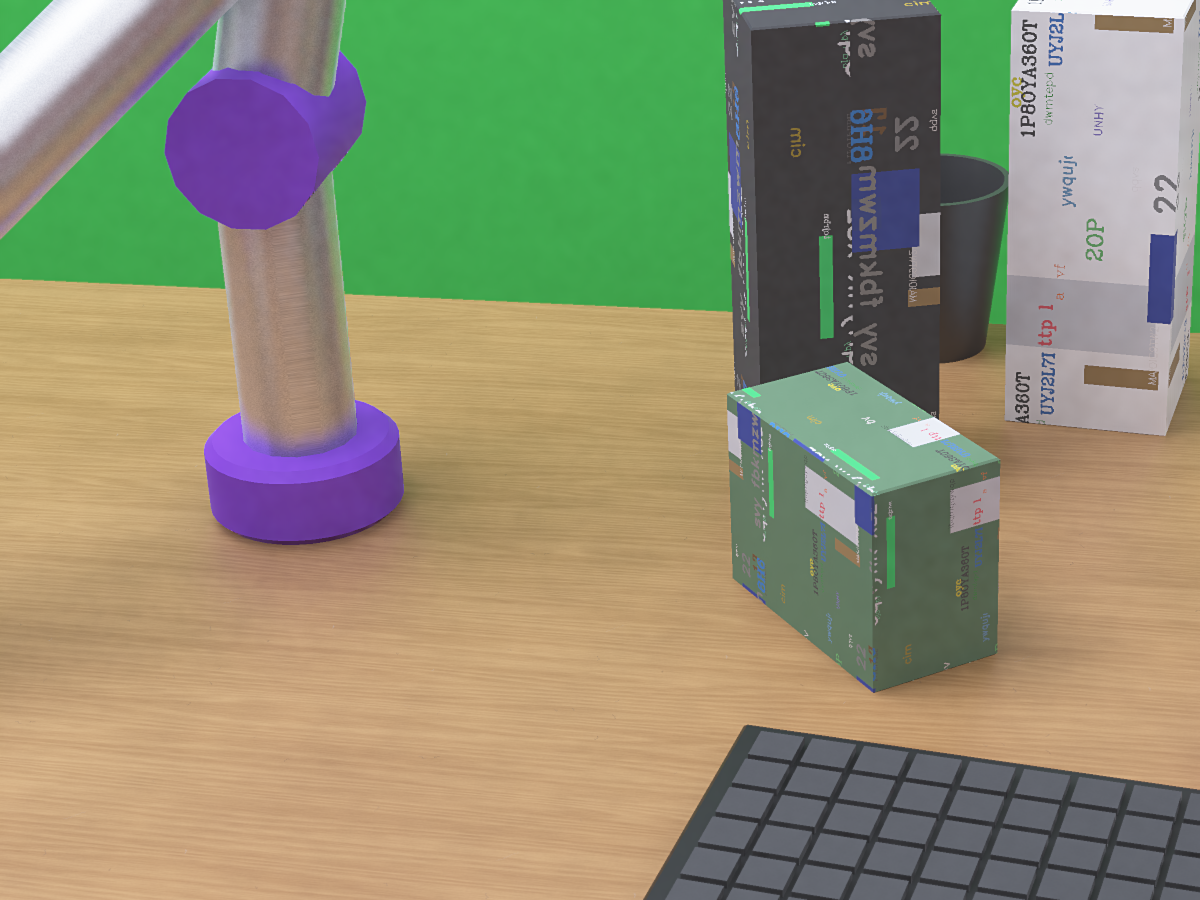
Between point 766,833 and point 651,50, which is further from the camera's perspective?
point 651,50

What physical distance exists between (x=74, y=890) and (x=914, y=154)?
1.451ft

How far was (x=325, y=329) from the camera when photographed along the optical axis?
112.3cm

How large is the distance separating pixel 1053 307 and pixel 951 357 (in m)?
0.101

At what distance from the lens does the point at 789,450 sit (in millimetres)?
1021

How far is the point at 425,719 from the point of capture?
1.007 meters

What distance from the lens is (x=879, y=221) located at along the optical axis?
1093 millimetres

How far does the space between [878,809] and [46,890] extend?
286 mm

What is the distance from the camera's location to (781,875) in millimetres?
874

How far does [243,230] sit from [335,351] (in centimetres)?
6.8

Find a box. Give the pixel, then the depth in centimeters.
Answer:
(835,189), 108.5 centimeters

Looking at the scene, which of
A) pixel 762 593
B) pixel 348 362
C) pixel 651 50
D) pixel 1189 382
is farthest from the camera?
pixel 651 50

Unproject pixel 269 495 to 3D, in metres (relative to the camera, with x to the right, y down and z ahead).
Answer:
(-0.140, 0.019, 1.129)

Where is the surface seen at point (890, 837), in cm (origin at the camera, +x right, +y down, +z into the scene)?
(9.7, 12.9, 89.1)

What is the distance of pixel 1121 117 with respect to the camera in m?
1.139

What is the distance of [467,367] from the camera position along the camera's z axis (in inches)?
51.35

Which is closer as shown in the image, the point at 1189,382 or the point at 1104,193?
the point at 1104,193

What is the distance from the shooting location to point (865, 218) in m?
1.092
